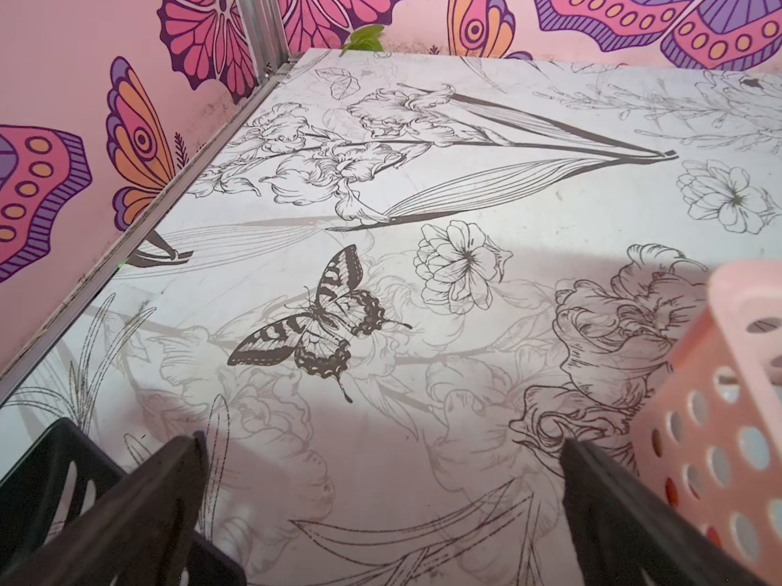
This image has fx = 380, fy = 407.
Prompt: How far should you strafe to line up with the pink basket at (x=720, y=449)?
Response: 8.2 cm to the right.

